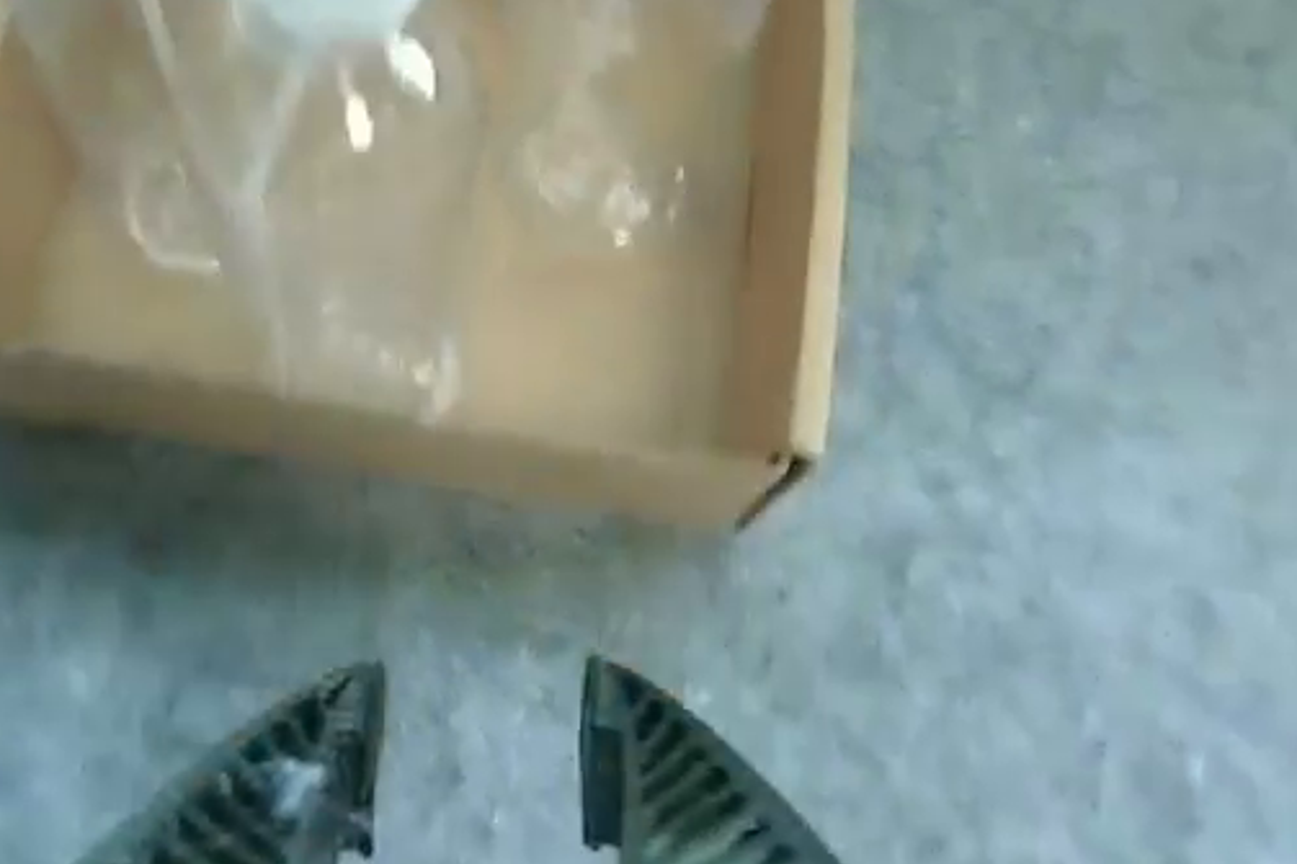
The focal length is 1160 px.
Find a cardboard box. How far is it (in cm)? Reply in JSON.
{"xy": [663, 393], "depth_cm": 23.2}
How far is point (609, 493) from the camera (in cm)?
21.3
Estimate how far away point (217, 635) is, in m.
0.210
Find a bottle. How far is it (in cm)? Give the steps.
Position in the image: (645, 55)
Edge pixels: (512, 54), (749, 57)
Apparent span = sqrt((749 - 512)^2 + (57 - 54)^2) = 237 px
True span ≈ 5.3 cm
Depth = focal length * true span / apparent span = 1160 * 5.3 / 237 = 25.9 cm
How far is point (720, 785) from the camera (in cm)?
10.5
